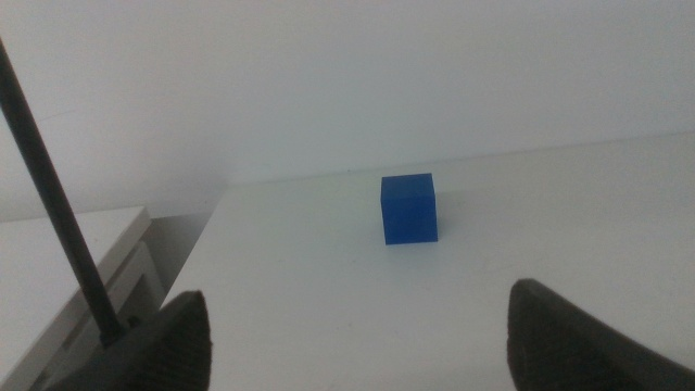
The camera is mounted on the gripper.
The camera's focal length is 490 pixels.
width of the blue cube? (Unit: cm) No need to be exact.
5 cm
please estimate depth for the blue cube
(Unit: cm) No need to be exact.
46 cm
What is the depth value of the thin dark rod? (Unit: cm) No need to be exact.
42 cm
